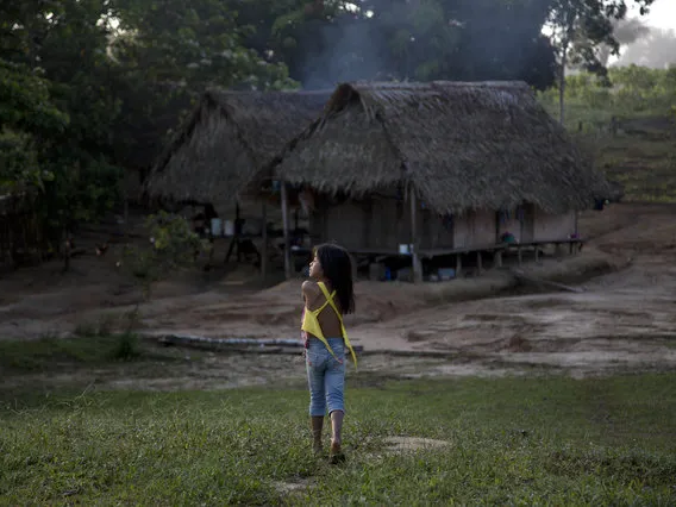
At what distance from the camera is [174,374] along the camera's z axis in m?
13.2

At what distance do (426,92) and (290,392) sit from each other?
37.7 ft

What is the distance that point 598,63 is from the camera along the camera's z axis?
115 ft

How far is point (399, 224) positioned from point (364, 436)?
547 inches

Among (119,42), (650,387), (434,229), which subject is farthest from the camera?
(119,42)

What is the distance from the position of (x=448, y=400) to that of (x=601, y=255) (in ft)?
50.9

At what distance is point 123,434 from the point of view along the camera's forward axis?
23.0ft

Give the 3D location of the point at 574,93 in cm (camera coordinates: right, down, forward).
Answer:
(1090, -739, 4637)

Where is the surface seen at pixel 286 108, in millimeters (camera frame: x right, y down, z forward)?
(-1273, -3557, 24681)

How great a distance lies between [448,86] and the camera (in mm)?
22279

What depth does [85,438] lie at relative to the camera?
6.86 m

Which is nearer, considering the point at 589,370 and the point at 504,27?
the point at 589,370

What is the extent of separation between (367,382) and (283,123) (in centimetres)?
1268

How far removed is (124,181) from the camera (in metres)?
29.2

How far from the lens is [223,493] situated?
5442mm

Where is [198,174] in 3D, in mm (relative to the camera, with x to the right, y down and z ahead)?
(-3305, -1870, 23701)

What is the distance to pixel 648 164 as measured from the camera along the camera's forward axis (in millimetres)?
34777

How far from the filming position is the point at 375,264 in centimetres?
2079

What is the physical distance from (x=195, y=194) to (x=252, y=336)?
7990mm

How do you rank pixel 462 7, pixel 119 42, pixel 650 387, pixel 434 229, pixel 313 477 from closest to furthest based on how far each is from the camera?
pixel 313 477 → pixel 650 387 → pixel 434 229 → pixel 119 42 → pixel 462 7

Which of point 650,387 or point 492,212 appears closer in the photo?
point 650,387

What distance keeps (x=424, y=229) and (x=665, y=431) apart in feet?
39.8
